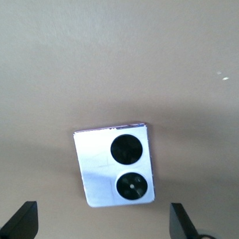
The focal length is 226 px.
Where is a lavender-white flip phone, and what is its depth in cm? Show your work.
Pixel: (114, 164)
Edges: (109, 127), (119, 205)
Apparent size = sqrt((119 - 109)**2 + (205 - 127)**2) = 79 px
True size ~ 8.6 cm
Depth = focal length * true size / apparent size = 226 * 8.6 / 79 = 24.6 cm
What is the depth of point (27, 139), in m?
0.25
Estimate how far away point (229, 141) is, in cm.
23.1
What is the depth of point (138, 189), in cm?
23.6
